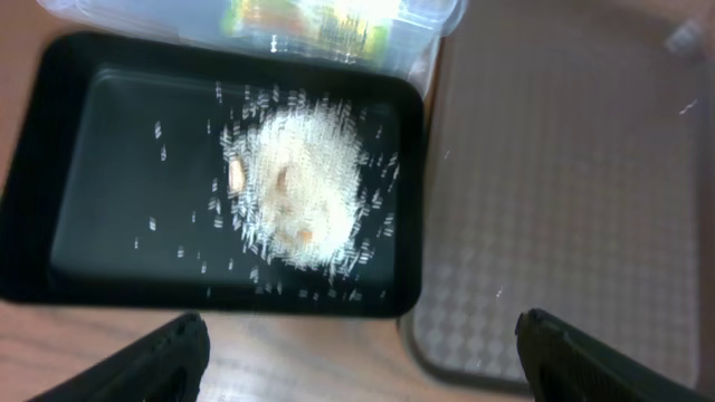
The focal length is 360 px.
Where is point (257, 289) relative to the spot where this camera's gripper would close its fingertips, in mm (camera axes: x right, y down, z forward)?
(-76, 32, 176)

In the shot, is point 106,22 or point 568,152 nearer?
point 106,22

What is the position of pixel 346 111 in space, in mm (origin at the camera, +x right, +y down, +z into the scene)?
(-12, -78, 314)

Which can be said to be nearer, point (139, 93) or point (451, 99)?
point (139, 93)

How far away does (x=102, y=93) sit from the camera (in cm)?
28.0

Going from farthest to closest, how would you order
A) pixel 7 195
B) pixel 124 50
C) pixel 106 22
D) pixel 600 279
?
pixel 600 279 → pixel 106 22 → pixel 124 50 → pixel 7 195

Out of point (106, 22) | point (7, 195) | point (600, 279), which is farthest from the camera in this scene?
point (600, 279)

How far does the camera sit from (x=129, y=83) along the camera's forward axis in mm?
285

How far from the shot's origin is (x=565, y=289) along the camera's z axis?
31.6 cm

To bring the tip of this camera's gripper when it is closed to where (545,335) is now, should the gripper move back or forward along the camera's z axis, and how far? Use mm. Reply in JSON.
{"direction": "back", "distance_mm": 17}

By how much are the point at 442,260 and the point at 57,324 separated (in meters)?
0.28

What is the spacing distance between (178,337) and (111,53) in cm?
27.6

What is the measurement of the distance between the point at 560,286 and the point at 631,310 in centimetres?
7.4

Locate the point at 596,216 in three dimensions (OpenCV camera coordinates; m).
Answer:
(0.220, 0.013, 0.337)

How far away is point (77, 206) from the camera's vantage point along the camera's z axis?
0.855 ft

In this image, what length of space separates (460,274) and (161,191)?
9.67 inches

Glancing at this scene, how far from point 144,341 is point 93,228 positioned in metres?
0.23

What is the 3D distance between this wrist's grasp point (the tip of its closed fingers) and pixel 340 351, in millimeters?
197

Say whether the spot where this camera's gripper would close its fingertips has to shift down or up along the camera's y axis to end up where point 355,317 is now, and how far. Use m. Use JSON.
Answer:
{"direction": "down", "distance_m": 0.046}

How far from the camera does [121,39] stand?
259 millimetres

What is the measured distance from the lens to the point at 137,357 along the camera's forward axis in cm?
7.1

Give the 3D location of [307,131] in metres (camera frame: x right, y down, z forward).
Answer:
(-0.044, -0.059, 0.301)

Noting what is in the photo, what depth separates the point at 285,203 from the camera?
0.931 ft

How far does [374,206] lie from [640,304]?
26.0cm

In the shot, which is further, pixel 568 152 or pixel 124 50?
pixel 568 152

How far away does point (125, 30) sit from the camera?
295mm

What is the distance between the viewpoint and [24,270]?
0.23 meters
